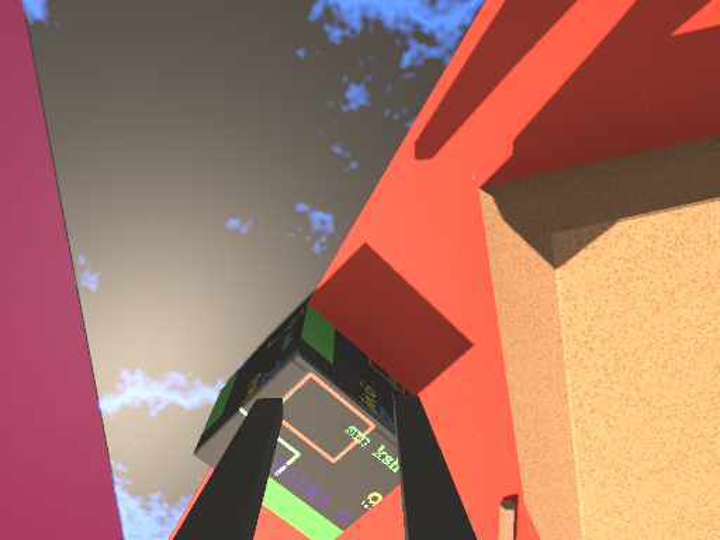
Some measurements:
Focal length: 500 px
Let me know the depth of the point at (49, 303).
~41.0in.
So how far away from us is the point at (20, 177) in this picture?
~37.8in.
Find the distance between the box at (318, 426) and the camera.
~8.2in.
